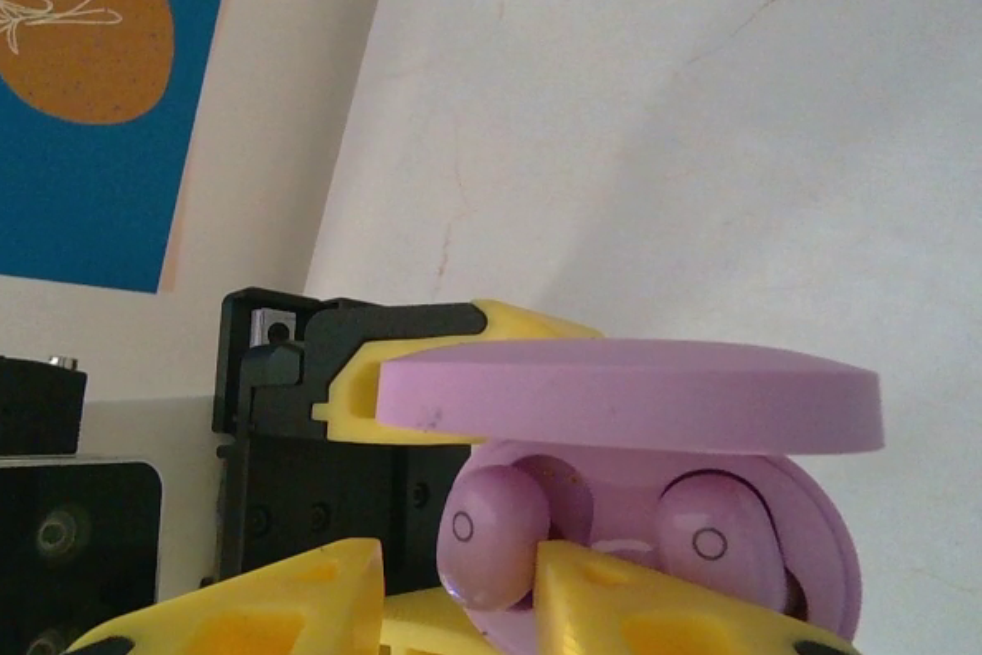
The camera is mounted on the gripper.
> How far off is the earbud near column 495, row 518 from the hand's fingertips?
1.0cm
